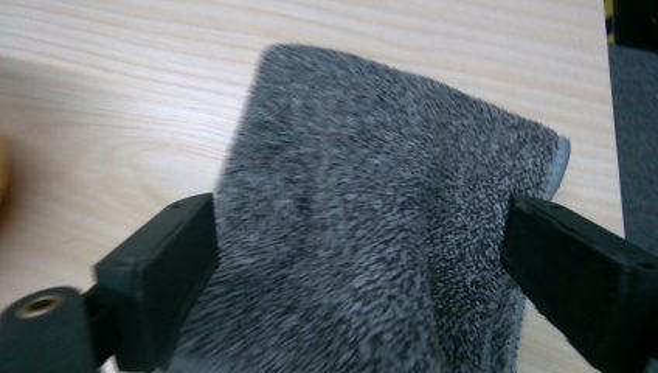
foreground pick, the towel located at (373, 156) vs the spot at pixel (165, 264) = the spot at pixel (165, 264)
estimated depth of the spot at pixel (475, 171) = 12.9cm
d(the towel located at (373, 156), the spot at pixel (194, 263)) = 7.0cm
depth to the spot at pixel (534, 17) = 19.2cm
estimated depth of the spot at pixel (238, 224) = 10.7cm
lens-to-spot at pixel (556, 80) distance = 17.4cm
more distant: the spot at pixel (194, 263) or the spot at pixel (475, 86) = the spot at pixel (475, 86)
